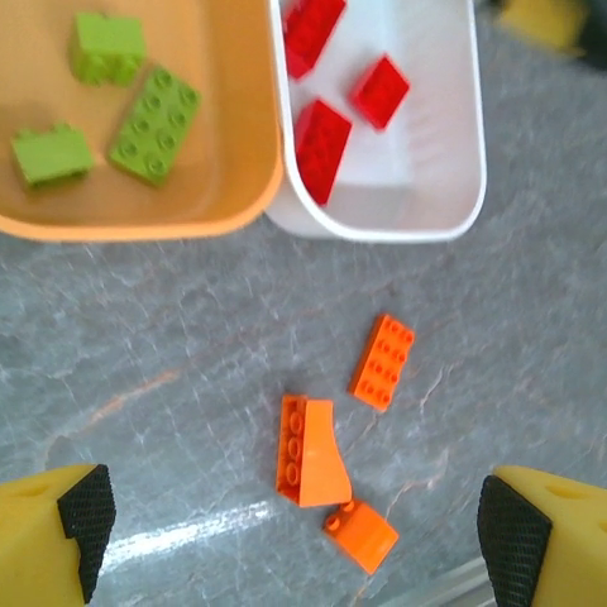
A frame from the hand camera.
Looking at the gripper, you'd find the white tub seen at column 412, row 182 off to the right in this shot.
To reach the orange arch brick seen at column 311, row 471, the white tub seen at column 412, row 182 would have to move horizontally in the image, toward the left.
For the orange arch brick seen at column 311, row 471 versus the white tub seen at column 412, row 182 in the camera frame, the vertical direction is down.
